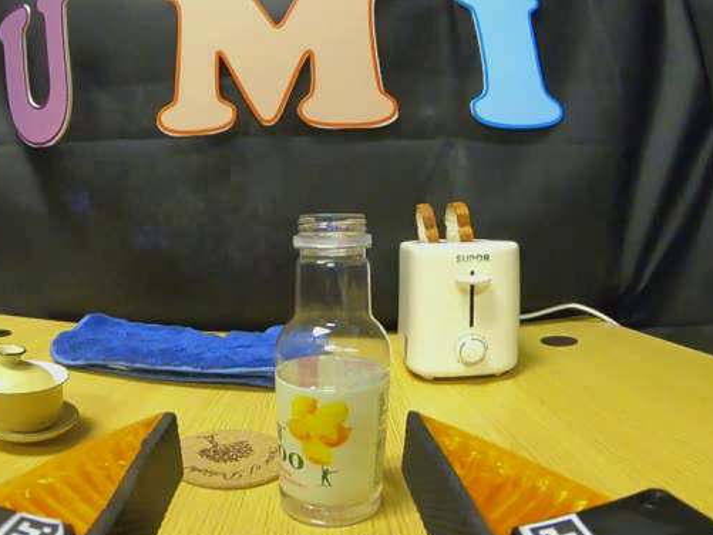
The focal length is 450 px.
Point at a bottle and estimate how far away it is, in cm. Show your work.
Pixel: (333, 337)
Edges: (276, 369), (389, 369)
Apparent span = 389 - 276 = 113 px
Real span ≈ 5.5 cm
Depth = focal length × real span / apparent span = 450 × 5.5 / 113 = 21.9 cm
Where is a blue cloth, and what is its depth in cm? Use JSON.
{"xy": [124, 347], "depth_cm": 47.4}
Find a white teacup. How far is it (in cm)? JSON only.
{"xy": [17, 387], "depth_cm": 27.3}
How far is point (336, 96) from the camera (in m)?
0.637
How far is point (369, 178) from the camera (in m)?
0.649
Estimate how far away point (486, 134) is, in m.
0.632
